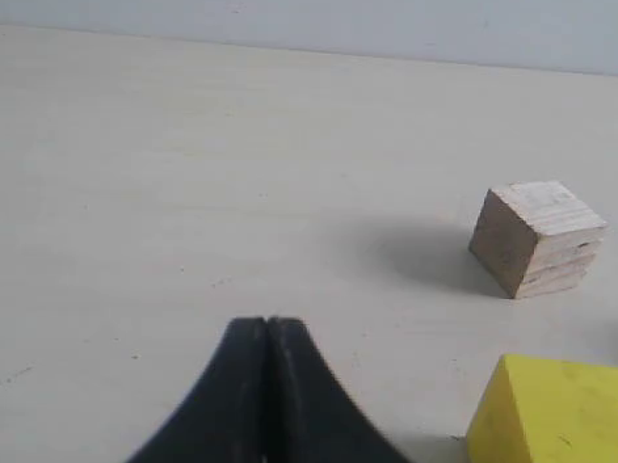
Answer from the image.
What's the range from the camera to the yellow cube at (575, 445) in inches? 10.0 inches.
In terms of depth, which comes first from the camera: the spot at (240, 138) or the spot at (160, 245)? The spot at (160, 245).
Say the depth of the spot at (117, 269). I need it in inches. 14.8 inches.
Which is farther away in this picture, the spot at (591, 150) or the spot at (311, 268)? The spot at (591, 150).
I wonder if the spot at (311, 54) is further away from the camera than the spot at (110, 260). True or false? True.
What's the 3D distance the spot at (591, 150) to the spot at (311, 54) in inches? 10.8 inches.
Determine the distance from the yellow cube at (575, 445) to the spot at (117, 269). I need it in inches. 9.8 inches.
